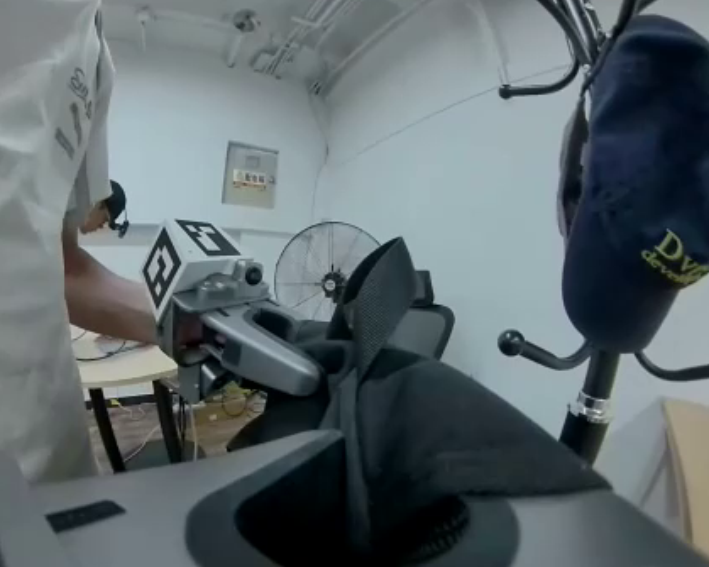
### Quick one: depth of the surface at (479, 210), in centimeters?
122.2 cm or so.

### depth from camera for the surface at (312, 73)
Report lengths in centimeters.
Maybe 221.5 cm.

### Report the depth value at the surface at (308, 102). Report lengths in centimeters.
I'd estimate 237.0 cm.

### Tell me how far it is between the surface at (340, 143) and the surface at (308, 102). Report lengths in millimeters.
~680 mm

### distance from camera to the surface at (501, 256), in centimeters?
Depth: 113.0 cm.

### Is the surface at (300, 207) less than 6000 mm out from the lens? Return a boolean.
true

